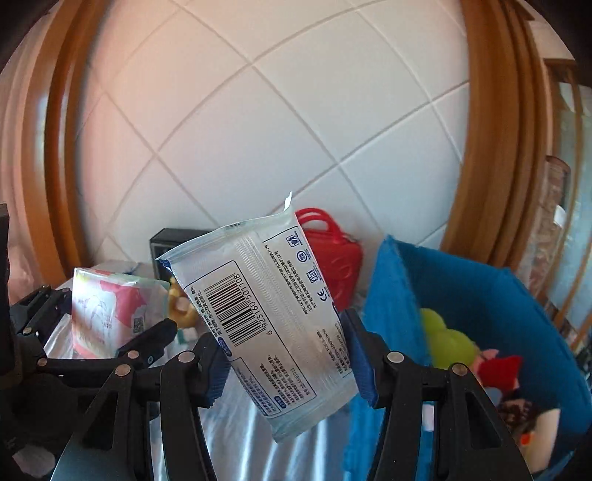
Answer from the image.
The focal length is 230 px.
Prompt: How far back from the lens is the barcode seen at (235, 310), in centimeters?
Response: Depth: 9.5cm.

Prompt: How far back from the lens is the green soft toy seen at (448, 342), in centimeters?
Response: Depth: 32.8cm.

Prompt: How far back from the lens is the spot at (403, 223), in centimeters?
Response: Depth: 71.8cm.

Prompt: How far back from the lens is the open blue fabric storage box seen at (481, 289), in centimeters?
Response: Depth: 46.0cm.

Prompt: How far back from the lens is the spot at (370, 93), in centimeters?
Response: Depth: 53.4cm.

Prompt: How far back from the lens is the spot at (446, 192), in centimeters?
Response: Depth: 66.4cm.

